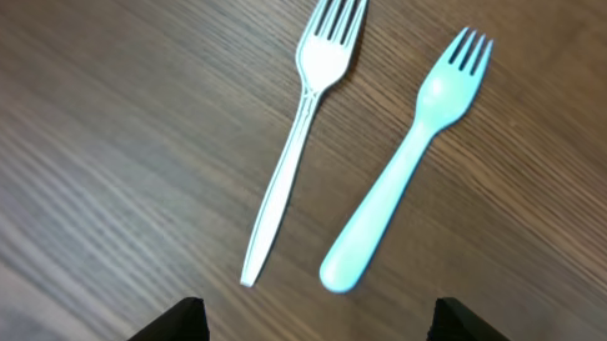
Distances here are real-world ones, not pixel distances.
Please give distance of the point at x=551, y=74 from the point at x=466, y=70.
roughly 0.047 m
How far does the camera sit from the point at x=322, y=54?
Around 0.210 m.
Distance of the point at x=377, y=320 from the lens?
Looks like 0.232 m.
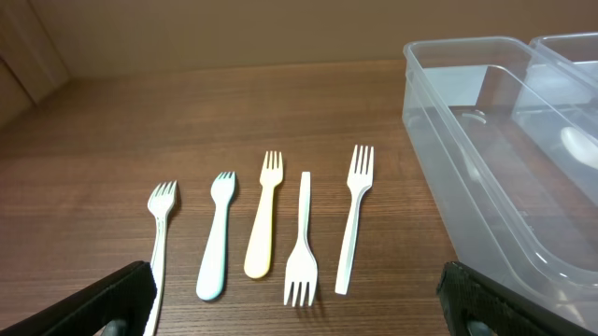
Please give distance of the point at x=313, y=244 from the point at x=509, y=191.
roughly 0.210 m
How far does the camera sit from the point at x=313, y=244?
Around 0.282 m.
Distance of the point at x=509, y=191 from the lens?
Looks like 0.309 m.
